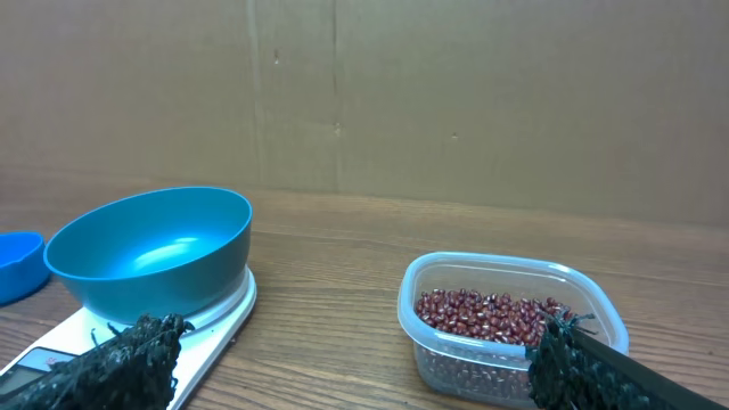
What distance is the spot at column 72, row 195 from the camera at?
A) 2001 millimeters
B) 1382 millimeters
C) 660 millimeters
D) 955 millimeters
C

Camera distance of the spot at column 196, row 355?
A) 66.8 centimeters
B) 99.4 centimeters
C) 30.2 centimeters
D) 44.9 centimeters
C

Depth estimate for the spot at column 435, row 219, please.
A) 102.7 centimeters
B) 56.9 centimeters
B

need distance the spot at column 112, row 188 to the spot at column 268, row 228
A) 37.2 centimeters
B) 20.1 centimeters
A

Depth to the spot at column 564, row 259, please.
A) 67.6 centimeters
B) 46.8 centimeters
B

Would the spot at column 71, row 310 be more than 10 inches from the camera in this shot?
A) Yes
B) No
A

